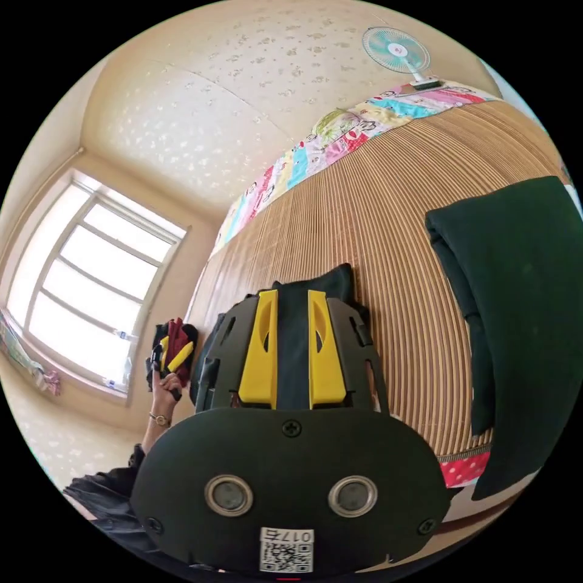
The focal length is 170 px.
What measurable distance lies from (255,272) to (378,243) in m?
0.494

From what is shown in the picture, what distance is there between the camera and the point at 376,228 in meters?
0.380

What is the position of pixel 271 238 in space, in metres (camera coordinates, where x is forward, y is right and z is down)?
(0.742, -0.097, -0.267)

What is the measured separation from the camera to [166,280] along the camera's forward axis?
1759 millimetres

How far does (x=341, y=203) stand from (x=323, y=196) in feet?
0.454

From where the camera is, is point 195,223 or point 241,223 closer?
point 241,223

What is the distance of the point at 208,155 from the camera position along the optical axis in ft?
4.595

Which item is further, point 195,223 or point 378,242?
point 195,223

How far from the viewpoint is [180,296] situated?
6.020 ft

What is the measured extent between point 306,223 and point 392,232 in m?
0.336

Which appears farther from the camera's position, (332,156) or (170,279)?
(170,279)

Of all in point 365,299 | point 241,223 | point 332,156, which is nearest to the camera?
point 365,299

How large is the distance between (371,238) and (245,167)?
1.925 metres

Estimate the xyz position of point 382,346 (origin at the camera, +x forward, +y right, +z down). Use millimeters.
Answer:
(274, 161, 87)

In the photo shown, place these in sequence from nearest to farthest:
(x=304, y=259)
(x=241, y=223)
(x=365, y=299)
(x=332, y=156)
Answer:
(x=365, y=299) < (x=304, y=259) < (x=332, y=156) < (x=241, y=223)

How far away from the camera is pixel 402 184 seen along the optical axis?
36.4cm

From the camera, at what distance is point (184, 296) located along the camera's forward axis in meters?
1.875

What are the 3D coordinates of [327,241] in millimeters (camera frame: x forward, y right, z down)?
(485, 105, -169)

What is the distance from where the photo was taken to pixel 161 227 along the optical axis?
1918mm

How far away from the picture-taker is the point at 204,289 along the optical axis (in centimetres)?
122.7

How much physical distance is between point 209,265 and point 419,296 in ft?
5.125

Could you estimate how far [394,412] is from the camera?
8.25 inches

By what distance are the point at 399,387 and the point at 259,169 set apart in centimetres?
216.4
